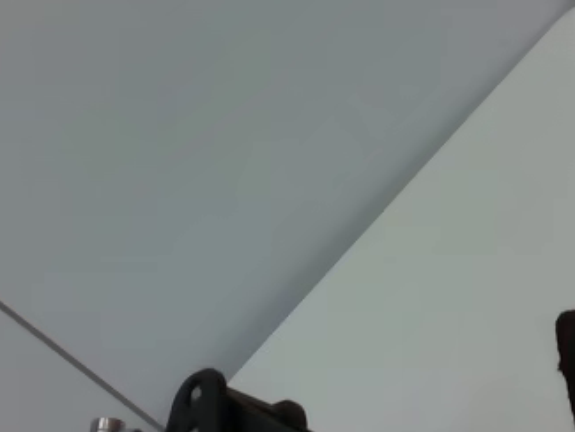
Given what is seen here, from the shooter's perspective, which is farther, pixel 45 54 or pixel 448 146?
pixel 448 146

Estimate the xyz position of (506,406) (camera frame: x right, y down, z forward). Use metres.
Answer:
(0.102, 0.089, 0.507)

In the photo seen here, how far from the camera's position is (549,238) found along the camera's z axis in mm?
566

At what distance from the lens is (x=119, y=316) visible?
0.67 metres

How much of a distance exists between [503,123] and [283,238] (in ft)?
0.52

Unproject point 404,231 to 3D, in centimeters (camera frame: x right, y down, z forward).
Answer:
(7.2, 0.9, 66.4)

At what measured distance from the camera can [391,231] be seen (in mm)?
673

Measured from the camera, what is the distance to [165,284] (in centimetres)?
67.8

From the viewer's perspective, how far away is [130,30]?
62.1 centimetres

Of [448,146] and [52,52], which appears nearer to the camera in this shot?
[52,52]

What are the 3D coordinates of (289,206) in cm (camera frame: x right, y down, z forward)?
(0.1, -0.6, 69.5)

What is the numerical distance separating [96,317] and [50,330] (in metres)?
0.03

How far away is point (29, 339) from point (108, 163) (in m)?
0.12

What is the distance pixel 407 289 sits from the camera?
0.62 metres

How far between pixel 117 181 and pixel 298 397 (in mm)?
168

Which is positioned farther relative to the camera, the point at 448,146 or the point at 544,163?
the point at 448,146

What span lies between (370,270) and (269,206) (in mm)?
80

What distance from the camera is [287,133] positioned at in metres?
0.68

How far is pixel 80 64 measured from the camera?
61.7 centimetres

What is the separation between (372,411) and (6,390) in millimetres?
234

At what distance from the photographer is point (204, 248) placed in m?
0.68
